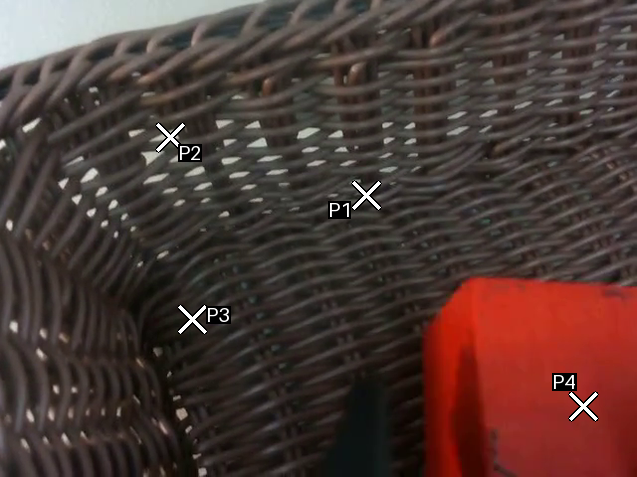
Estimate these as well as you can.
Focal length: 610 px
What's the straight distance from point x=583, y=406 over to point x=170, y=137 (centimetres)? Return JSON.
{"result_cm": 12}
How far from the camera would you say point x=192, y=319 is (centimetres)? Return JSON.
{"result_cm": 18}
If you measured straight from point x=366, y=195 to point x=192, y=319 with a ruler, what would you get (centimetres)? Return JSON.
{"result_cm": 7}
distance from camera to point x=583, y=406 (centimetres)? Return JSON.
{"result_cm": 12}
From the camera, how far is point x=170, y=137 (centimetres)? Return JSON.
{"result_cm": 16}
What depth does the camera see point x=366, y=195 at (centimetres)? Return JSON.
{"result_cm": 20}
